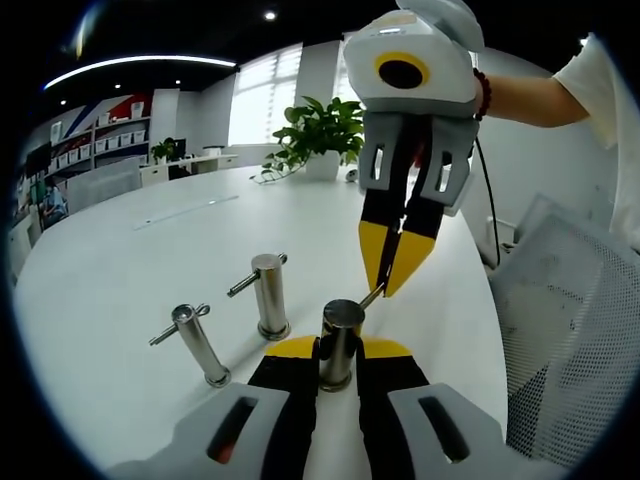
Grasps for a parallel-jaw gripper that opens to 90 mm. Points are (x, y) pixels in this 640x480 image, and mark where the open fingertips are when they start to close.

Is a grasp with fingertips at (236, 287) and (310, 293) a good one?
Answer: Yes

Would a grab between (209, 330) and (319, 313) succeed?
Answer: No

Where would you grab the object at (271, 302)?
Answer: [[220, 305], [315, 288]]

